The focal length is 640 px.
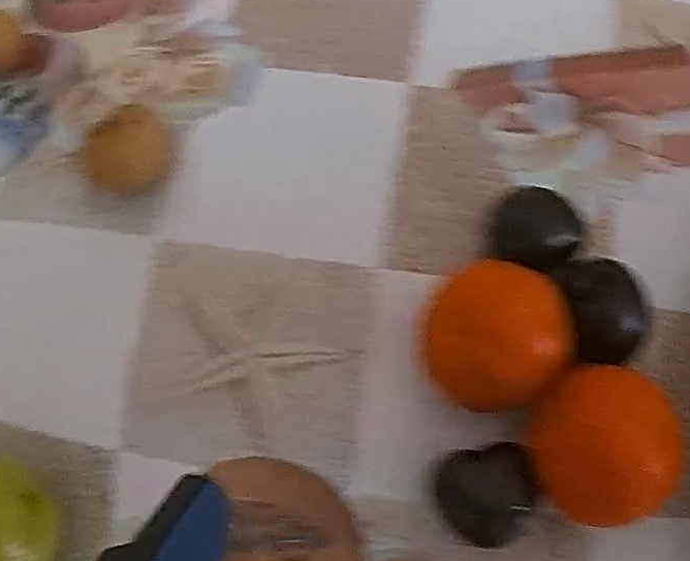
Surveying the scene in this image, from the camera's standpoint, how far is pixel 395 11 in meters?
0.203

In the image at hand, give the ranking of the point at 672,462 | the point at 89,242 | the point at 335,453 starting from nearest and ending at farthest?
the point at 672,462 < the point at 335,453 < the point at 89,242

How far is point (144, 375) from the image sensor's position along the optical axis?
173 mm

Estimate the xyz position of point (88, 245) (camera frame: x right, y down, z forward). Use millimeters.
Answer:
(-80, -11, 185)

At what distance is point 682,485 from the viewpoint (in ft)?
0.511

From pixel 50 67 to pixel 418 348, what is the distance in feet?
0.543

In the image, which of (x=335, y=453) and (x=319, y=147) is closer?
(x=335, y=453)

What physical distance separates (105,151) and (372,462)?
0.114 m

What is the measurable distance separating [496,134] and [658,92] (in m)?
0.062

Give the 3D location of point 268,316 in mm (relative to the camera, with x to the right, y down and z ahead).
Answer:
(-22, 10, 176)

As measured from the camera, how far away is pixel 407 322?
0.174 meters

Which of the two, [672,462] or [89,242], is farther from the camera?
[89,242]

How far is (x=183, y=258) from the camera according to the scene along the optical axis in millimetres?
182

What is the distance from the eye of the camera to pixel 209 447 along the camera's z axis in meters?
0.167

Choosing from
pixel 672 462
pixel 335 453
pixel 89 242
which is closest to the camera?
pixel 672 462

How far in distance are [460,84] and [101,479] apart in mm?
161

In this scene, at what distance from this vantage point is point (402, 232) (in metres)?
0.181

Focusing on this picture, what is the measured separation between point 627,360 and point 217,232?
11.9 cm

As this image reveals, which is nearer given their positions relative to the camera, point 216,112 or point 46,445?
point 46,445

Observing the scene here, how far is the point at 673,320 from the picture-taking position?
0.555 feet

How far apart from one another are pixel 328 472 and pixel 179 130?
11.3 centimetres

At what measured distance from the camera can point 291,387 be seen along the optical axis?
170 millimetres

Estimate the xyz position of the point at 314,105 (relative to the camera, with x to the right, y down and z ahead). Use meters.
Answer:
(-0.011, -0.054, 0.194)
